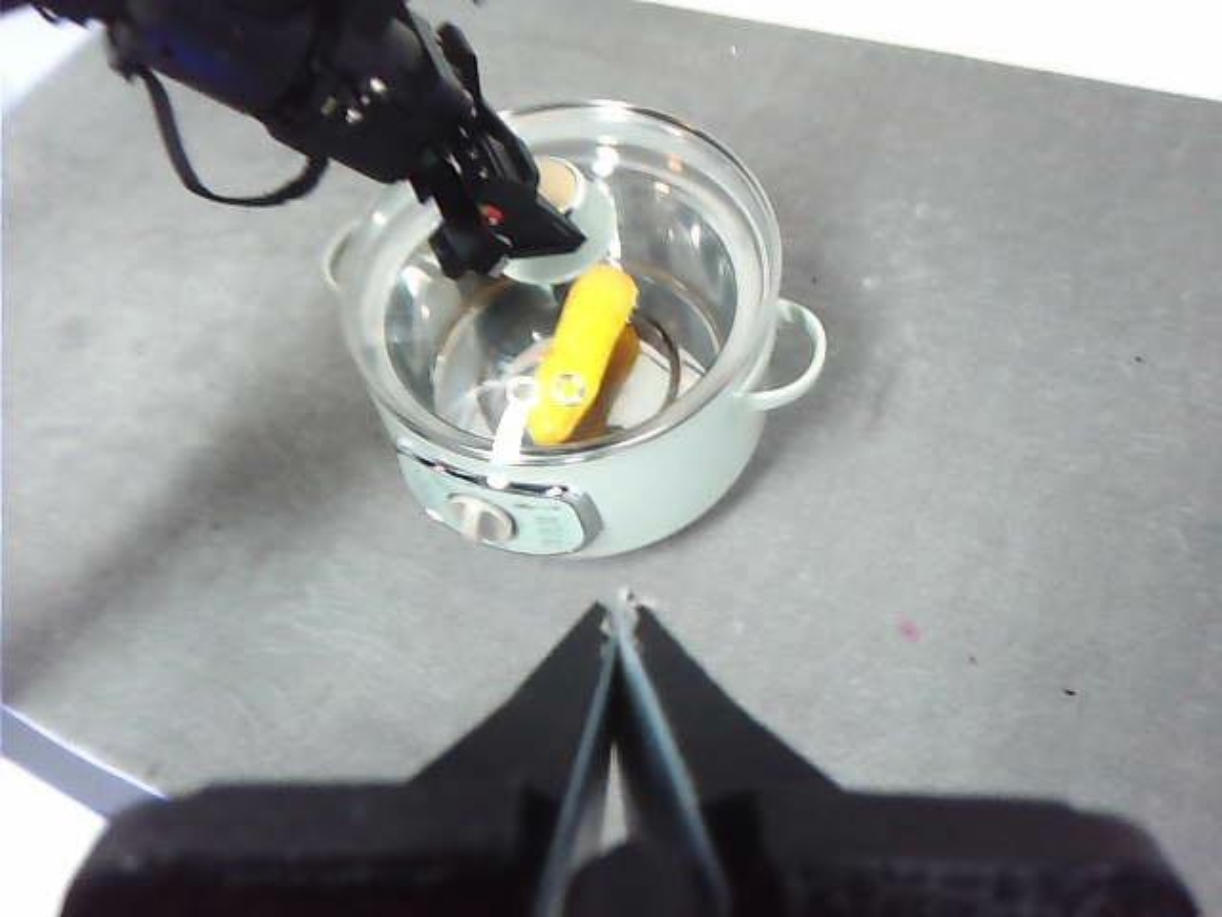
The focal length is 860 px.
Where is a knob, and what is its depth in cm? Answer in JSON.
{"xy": [485, 524], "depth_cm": 46.5}
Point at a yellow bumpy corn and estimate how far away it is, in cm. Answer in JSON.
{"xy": [600, 304], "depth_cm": 53.3}
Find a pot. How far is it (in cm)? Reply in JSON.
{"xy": [447, 352], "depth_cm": 56.5}
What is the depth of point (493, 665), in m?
0.52
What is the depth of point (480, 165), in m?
0.40
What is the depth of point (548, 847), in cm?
7.0
